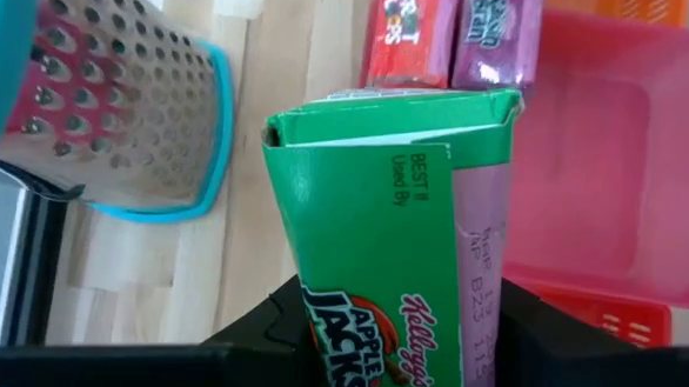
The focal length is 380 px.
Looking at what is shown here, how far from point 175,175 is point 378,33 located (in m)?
0.16

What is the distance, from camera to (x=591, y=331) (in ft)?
0.20

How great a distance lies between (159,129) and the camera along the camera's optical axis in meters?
0.23

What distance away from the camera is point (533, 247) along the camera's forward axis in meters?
0.30

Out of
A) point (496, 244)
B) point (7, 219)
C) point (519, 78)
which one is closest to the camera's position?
point (496, 244)

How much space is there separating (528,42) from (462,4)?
0.129ft

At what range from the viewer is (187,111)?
0.866 ft

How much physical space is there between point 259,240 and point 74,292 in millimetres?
157

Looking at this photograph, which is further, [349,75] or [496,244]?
[349,75]

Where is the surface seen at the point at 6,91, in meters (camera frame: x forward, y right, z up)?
(0.140, -0.121, 0.037)

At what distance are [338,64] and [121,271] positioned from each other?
247 mm

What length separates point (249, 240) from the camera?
0.31 meters

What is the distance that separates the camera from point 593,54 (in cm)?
29.1

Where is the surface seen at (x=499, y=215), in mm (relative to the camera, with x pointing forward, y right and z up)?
(60, 25, -4)

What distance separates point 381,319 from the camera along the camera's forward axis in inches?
2.40

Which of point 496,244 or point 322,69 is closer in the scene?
point 496,244

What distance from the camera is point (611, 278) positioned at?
0.30m

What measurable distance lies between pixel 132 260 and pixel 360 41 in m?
0.26

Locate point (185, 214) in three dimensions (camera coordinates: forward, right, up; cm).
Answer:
(30.7, -12.6, -1.7)

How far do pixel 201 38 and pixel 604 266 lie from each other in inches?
15.19

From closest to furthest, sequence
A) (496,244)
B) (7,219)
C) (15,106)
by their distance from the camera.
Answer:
(496,244) → (15,106) → (7,219)

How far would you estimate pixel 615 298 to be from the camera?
240 mm

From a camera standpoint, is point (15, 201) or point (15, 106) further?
point (15, 201)
